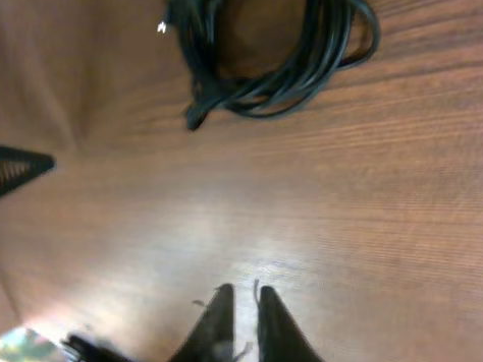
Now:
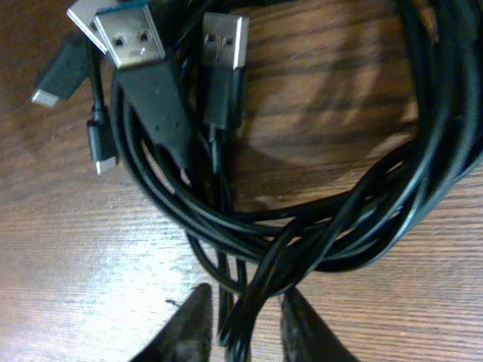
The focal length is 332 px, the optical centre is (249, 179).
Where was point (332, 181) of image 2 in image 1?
[184, 145]
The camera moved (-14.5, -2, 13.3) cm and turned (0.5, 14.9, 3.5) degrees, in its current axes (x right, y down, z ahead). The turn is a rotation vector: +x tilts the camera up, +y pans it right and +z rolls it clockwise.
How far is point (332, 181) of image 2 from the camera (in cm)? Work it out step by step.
In image 1: (184, 145)
Lens distortion: small
Without the rotation = (184, 145) rotated by (-0.5, -14.9, -3.5) degrees = (85, 152)
Disparity in x = 85 − 332 = -247 px
Pixels from centre = 85 − 249 = -164 px
Depth = (focal length × move right − pixels from centre × move ahead) ÷ disparity = (332 × (-14.5) − (-164) × 13.3) ÷ (-247) = (-4814 − (-2181.2)) ÷ (-247) = -2632.8 ÷ (-247) = 10.7 cm
